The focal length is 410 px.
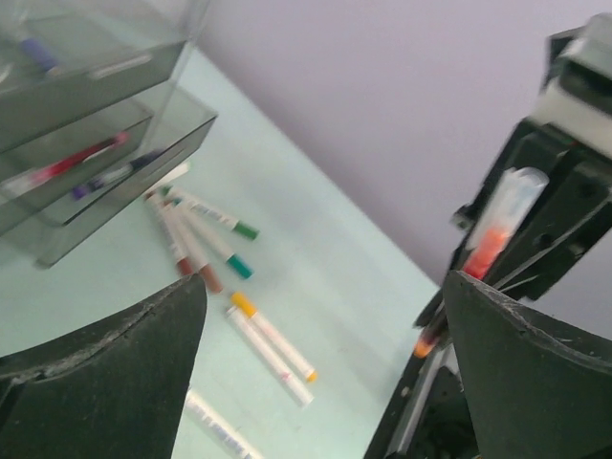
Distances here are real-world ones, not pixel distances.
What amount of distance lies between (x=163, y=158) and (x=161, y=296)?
0.946ft

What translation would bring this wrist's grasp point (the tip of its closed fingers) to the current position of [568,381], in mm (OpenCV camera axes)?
(40, 9, -80)

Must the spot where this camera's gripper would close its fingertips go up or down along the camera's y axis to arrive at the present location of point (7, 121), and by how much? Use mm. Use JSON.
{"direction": "up", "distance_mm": 83}

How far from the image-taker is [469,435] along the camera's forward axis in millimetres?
443

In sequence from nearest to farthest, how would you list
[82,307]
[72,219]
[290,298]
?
[72,219] < [82,307] < [290,298]

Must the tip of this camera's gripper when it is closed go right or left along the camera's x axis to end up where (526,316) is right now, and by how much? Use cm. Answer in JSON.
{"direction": "right", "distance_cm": 4.6}

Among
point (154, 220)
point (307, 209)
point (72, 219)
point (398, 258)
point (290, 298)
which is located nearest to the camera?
point (72, 219)

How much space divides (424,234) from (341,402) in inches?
15.48

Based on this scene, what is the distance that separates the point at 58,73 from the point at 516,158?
287 mm

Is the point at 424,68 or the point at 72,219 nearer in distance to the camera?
the point at 72,219

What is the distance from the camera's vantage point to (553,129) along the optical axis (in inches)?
8.51

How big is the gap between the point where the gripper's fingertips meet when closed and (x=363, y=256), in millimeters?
497

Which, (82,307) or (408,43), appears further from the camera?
(408,43)

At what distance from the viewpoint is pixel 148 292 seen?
15.57 inches

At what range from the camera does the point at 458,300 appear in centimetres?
13.0

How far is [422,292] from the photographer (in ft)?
2.20

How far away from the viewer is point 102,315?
14.10 inches

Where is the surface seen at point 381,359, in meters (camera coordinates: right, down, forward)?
(0.095, 0.163, 0.511)

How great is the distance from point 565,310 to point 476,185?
0.26 meters

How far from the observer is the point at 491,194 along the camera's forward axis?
0.22 meters

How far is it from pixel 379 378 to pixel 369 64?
49.8cm

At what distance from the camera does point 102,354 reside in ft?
0.27

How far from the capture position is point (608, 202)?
0.700ft

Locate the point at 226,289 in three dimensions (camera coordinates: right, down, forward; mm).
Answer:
(-85, 65, 449)

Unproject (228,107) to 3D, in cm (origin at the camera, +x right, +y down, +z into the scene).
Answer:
(-13.1, -20.6, 70.2)

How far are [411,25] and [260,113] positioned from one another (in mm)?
296

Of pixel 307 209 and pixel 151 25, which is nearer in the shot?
pixel 151 25
